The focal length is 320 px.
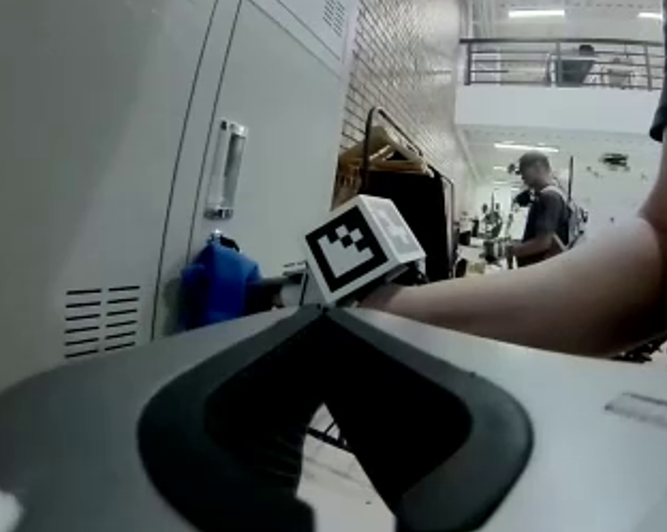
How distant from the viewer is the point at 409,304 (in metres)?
0.26

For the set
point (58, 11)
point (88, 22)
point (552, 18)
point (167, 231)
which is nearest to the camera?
point (58, 11)

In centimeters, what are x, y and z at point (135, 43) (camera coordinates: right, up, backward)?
(-16.4, 16.7, -19.0)

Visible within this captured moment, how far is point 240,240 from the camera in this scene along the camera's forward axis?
38.0 cm

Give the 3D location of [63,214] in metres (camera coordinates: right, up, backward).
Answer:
(-0.197, 0.024, -0.195)

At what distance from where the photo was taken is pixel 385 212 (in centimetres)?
27.7

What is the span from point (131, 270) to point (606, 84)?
17.842 feet

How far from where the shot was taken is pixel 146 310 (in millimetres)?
288

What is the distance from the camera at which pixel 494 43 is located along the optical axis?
3.74m

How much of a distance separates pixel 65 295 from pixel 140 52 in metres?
0.20

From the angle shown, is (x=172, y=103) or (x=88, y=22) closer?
(x=88, y=22)

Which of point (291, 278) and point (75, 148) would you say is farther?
point (291, 278)

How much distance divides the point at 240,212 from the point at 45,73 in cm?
24.3

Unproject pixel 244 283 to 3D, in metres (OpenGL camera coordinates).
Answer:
(-0.082, -0.018, -0.306)

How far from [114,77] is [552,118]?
4895 millimetres

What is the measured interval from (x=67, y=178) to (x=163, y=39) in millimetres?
143

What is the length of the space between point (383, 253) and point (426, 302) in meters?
0.06

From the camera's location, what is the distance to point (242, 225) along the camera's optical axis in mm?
376

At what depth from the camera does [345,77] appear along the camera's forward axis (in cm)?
51.5

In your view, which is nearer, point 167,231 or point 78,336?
point 78,336

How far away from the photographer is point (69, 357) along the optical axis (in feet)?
0.75

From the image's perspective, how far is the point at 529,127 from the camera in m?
3.71

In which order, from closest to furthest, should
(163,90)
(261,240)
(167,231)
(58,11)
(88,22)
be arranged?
(58,11) < (88,22) < (163,90) < (167,231) < (261,240)
